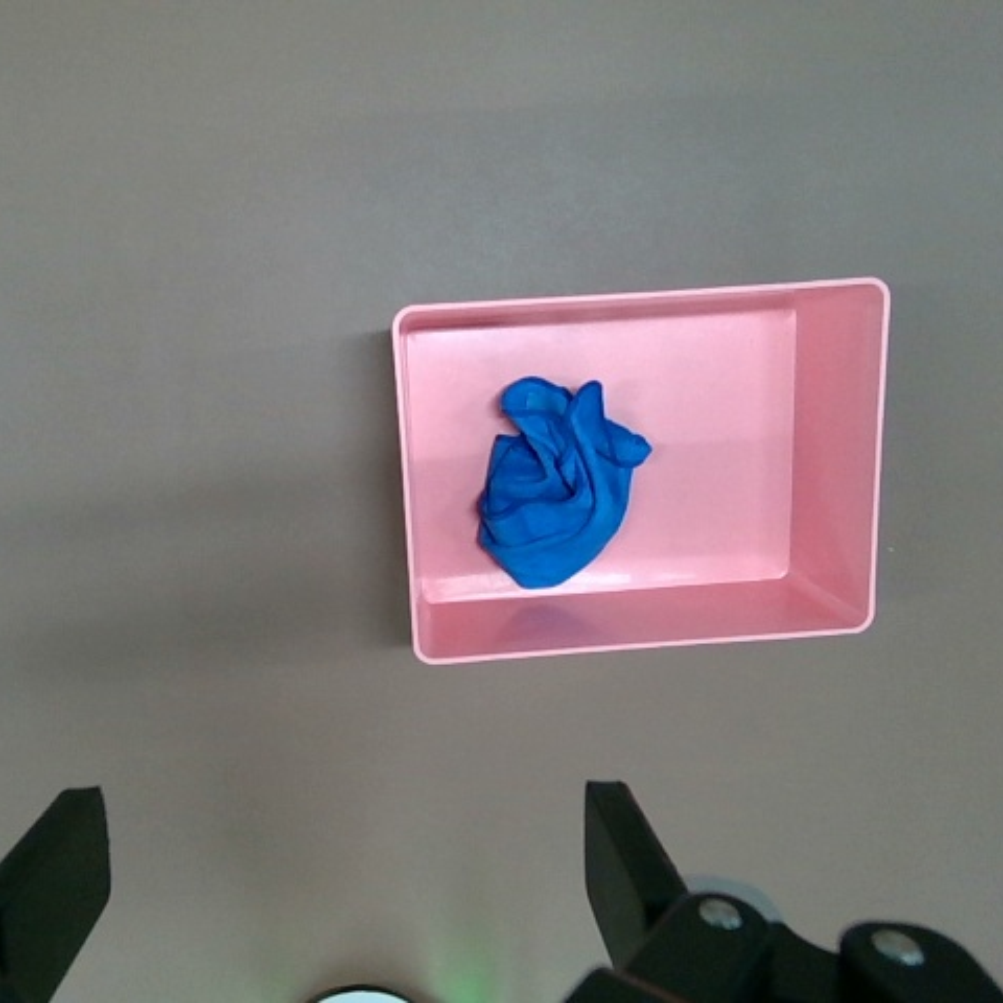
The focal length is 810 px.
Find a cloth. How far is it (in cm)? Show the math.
Position in the image: (558, 479)
Opposite edges: (541, 586), (584, 384)
Apparent span = √((584 − 541)² + (586 − 384)²) = 207 px
Real span ≈ 16.0 cm
Depth = focal length × real span / apparent span = 810 × 16.0 / 207 = 62.6 cm
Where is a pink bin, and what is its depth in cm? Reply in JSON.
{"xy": [751, 385], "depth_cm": 61.8}
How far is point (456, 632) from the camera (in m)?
0.602
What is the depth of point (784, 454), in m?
0.630
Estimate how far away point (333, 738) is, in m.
0.665
